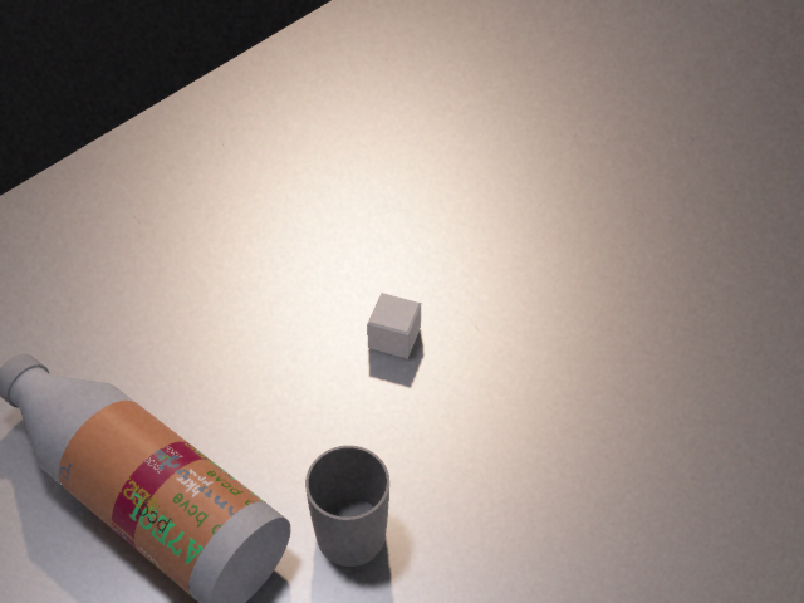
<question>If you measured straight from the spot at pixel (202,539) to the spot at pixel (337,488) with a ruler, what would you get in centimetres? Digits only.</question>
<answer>9</answer>
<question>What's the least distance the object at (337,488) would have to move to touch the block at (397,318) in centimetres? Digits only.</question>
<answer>11</answer>
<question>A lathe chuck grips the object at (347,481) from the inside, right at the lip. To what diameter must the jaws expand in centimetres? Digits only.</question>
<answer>4</answer>
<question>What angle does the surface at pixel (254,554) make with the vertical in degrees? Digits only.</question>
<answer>0</answer>
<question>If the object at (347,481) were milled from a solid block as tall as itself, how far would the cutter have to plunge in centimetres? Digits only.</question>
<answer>5</answer>
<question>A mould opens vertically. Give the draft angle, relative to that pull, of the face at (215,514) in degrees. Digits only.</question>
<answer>88</answer>
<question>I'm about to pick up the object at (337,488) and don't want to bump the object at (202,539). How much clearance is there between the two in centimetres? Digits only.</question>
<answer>1</answer>
